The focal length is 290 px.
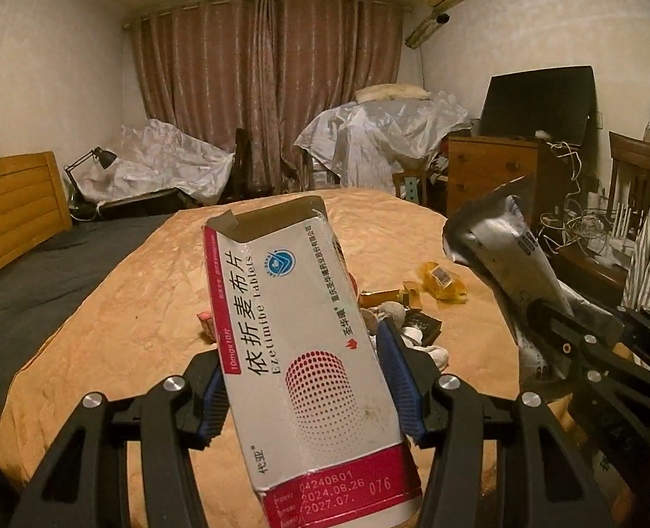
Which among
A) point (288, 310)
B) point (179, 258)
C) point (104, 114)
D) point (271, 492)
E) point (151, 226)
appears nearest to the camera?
point (271, 492)

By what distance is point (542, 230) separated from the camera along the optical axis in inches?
39.93

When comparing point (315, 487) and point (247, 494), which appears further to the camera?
point (247, 494)

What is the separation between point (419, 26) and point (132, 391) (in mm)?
3257

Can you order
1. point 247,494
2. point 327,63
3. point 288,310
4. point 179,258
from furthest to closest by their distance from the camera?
point 327,63
point 179,258
point 247,494
point 288,310

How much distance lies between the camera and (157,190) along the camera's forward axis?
5.490 feet

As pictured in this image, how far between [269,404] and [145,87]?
9.865 ft

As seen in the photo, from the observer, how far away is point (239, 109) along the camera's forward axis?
224.7 centimetres

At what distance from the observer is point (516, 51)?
3.909 ft

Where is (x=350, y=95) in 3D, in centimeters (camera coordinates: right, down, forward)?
(25.4, -157.1, 239.5)

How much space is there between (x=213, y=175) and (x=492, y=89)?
212.9 cm

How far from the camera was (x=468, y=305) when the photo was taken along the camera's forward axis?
17.80 inches

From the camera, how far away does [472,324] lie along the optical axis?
1.326 feet

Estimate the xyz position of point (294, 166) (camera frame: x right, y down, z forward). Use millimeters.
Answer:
(-270, -865, 2488)

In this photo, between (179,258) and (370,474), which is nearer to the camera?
(370,474)

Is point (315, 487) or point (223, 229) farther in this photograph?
point (223, 229)

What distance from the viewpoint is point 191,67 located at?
1.989 m

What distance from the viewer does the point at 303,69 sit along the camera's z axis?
219.9 cm

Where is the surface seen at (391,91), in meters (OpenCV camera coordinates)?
(0.589, -1.477, 2.151)

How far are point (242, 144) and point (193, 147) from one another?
47.3cm

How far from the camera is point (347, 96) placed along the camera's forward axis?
94.29 inches

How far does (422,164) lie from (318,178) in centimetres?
82.8

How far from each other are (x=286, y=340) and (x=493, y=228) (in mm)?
121
